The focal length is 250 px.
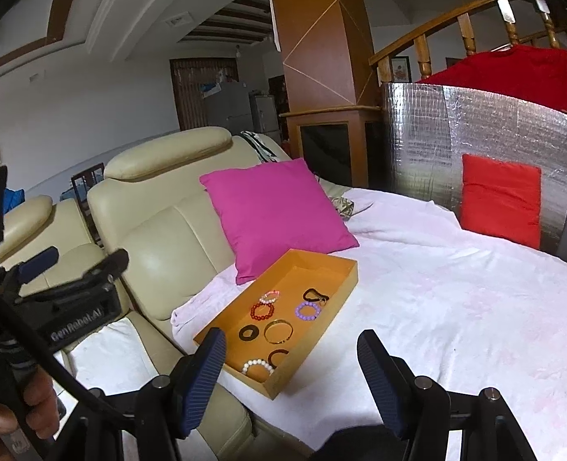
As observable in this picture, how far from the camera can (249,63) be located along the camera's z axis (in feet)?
13.309

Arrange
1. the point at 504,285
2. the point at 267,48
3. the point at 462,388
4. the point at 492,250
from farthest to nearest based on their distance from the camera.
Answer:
the point at 267,48 → the point at 492,250 → the point at 504,285 → the point at 462,388

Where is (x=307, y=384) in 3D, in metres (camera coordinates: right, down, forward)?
(0.040, 0.260, 0.371)

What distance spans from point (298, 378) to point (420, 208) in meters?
0.693

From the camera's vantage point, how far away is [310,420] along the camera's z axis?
12.50 inches

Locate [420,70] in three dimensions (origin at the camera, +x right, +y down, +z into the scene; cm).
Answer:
(63.6, -79.5, 89.5)

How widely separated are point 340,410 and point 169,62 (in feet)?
15.191

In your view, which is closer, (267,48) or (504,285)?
(504,285)

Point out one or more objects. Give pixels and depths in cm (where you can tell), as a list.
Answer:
- gold bangle (279, 330)
- white blanket (470, 303): 43.8 cm
- orange tray (328, 292)

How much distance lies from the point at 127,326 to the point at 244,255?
1.253 feet

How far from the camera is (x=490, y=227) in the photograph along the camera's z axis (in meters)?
0.736

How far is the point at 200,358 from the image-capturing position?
92mm

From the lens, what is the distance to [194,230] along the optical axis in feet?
2.318

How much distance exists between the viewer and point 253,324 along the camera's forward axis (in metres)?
0.524

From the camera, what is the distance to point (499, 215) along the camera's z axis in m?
0.723

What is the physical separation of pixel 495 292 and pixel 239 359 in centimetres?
62.2

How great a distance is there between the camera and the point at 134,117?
10.068 feet

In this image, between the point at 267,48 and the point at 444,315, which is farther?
the point at 267,48
